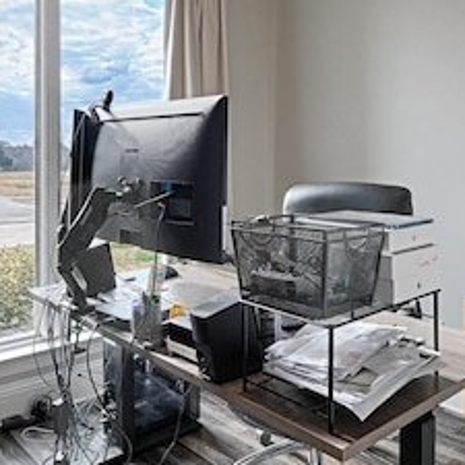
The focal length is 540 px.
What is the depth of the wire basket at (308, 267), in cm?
109.3
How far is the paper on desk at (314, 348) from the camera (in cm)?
118.0
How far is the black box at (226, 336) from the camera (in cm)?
115.6
